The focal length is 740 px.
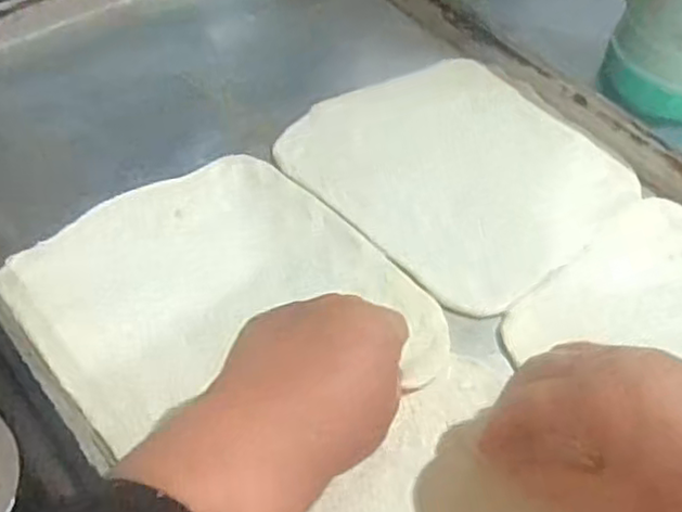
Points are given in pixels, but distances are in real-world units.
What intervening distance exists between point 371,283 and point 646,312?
0.531 feet

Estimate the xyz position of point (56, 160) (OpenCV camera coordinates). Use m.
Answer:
(-0.184, -0.062, 0.479)

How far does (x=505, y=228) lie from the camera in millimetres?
462

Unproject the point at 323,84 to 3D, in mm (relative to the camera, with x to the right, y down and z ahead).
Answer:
(-13, -126, 539)

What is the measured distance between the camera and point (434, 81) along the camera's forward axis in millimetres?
546

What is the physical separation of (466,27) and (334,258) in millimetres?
249

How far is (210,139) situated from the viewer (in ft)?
1.626

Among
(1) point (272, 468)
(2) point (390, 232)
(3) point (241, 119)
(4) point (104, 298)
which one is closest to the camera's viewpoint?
(1) point (272, 468)

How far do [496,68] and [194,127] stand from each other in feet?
0.761

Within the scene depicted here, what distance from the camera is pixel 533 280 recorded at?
1.431ft

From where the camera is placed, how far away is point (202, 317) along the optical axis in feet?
1.340

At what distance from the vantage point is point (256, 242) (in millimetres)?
444

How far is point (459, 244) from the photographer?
45.3 centimetres

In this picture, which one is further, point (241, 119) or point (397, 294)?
point (241, 119)

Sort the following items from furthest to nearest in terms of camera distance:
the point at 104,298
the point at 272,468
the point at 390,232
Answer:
the point at 390,232, the point at 104,298, the point at 272,468

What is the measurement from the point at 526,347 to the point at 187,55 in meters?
0.325

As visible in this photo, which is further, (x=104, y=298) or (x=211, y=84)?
(x=211, y=84)

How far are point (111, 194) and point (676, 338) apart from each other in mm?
349

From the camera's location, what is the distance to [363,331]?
310 millimetres

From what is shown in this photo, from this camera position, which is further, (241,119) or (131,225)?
(241,119)

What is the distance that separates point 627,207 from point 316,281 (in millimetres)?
207

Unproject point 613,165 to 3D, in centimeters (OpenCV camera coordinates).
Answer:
(18.5, -6.2, 49.9)

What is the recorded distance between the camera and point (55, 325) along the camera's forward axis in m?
0.396
